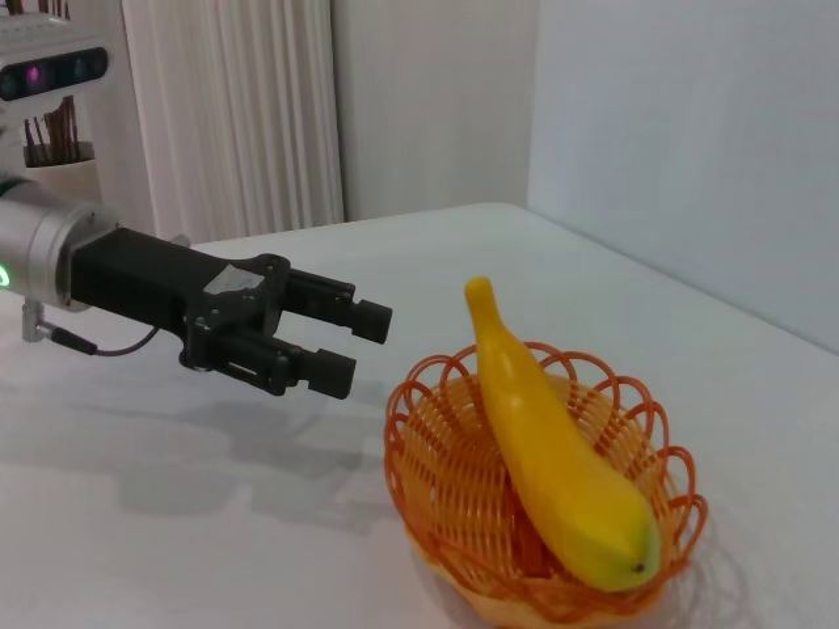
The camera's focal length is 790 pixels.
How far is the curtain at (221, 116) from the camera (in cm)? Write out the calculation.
Real size ≈ 43.7 cm
Endpoints: (139, 122), (335, 109)
Size in pixels = √((335 - 139)² + (122 - 109)²) = 196 px
Depth = focal length × real size / size in pixels = 790 × 43.7 / 196 = 176.1 cm
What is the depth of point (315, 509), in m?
0.37
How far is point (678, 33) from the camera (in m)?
0.60
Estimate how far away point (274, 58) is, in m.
1.73
